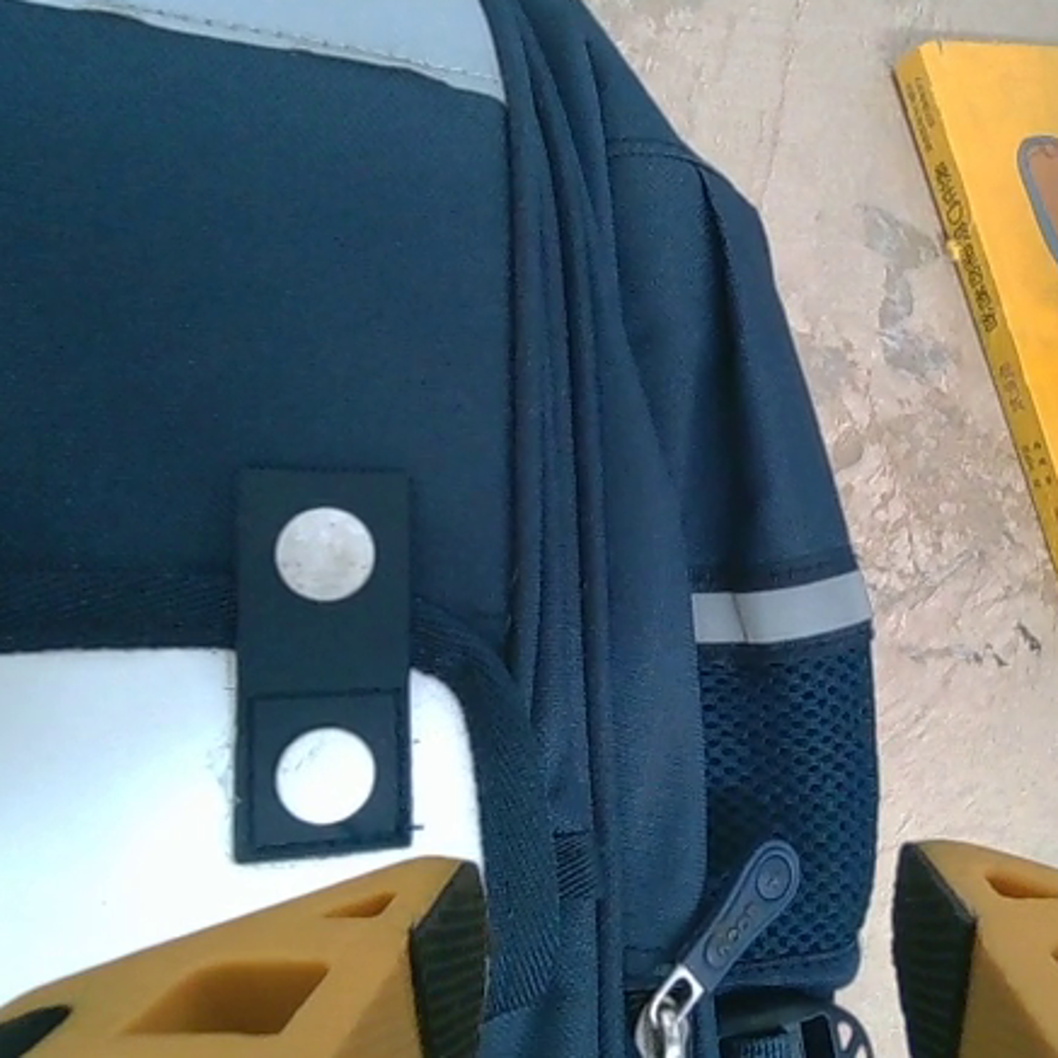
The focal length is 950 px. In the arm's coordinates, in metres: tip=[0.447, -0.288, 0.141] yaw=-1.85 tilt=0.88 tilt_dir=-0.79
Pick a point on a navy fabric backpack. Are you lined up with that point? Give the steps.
Navy fabric backpack: at (199, 282)
Where the gripper would land if lowered straight down: (483, 863)
Gap right in the image ≈ -0.050 m
Gap up in the image ≈ 0.081 m
Image right, in the arm's axes = (cos(yaw), sin(yaw)) = (cos(-1.85), sin(-1.85)) = (-0.276, -0.961)
Image up, in the arm's axes = (-sin(yaw), cos(yaw)) = (0.961, -0.276)
Move = gap right × image right + gap up × image up = -0.050 × (-0.276, -0.961) + 0.081 × (0.961, -0.276) = (0.092, 0.026) m
Target = tip + move = (0.447, -0.288) + (0.092, 0.026) = (0.539, -0.262) m
Length of the move = √(0.092² + 0.026²) = 0.096 m
Lined up (within 0.02 m)? 0.096 ≥ 0.02, so no
